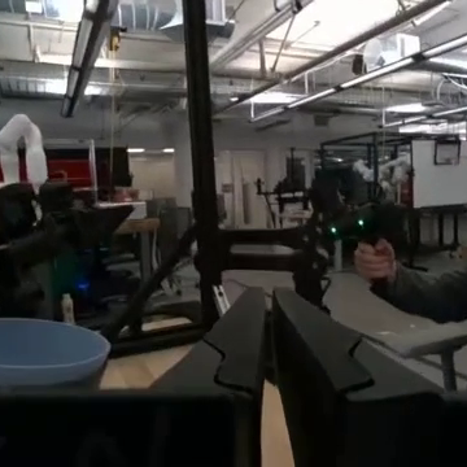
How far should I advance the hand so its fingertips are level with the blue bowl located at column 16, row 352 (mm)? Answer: approx. 260mm
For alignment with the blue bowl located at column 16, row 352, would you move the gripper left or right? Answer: left
